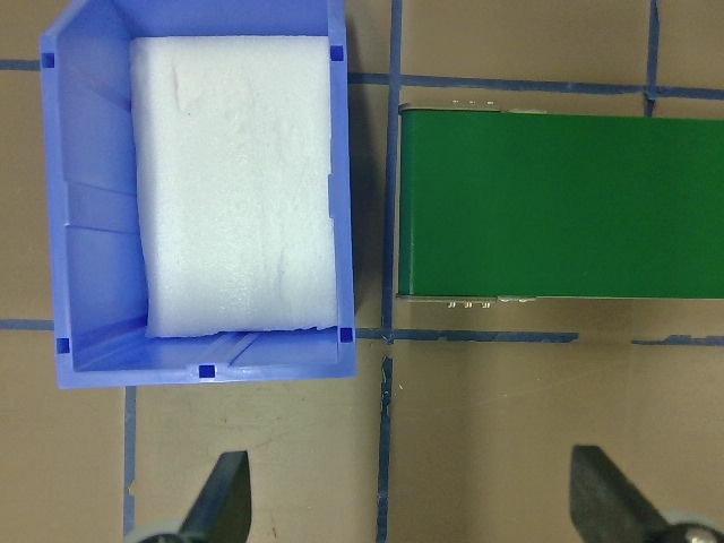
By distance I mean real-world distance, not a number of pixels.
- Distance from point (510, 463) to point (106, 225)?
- 41.8 centimetres
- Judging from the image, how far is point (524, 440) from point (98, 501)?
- 40.8 centimetres
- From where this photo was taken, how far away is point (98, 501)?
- 49.2 centimetres
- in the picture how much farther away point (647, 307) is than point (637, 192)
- 7.7 centimetres
